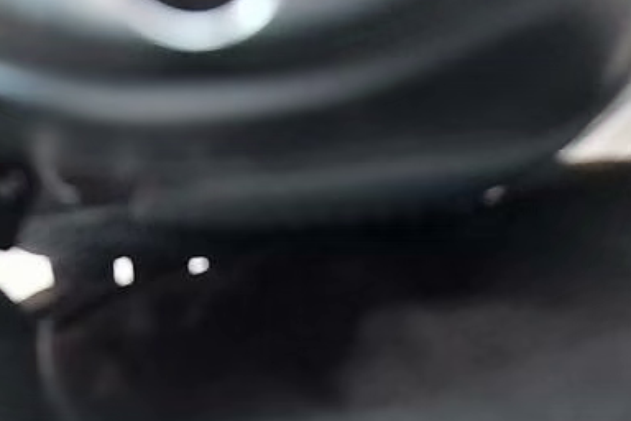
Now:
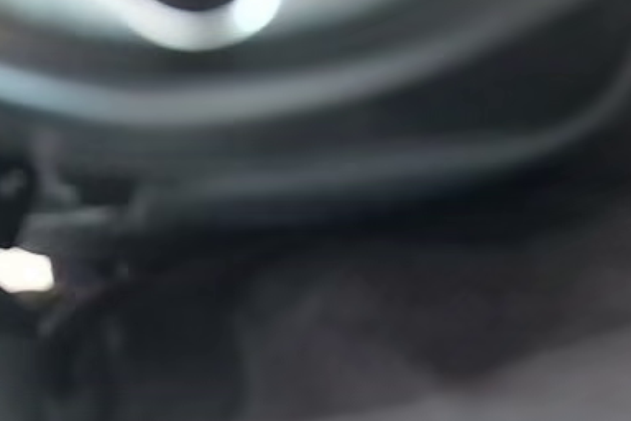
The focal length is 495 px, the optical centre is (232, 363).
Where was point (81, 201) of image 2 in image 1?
on the gripper
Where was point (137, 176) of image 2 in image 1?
on the gripper
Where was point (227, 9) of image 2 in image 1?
moved
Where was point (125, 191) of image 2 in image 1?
on the gripper
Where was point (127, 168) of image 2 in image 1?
on the gripper
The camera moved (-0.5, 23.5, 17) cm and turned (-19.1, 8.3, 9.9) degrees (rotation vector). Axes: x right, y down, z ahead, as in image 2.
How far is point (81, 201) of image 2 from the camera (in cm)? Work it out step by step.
In image 1: it moves with the camera, so can't triangulate
Depth ~ 6.1 cm
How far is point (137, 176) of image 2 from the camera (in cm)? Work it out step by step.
In image 1: it moves with the camera, so can't triangulate
Depth ~ 6.1 cm
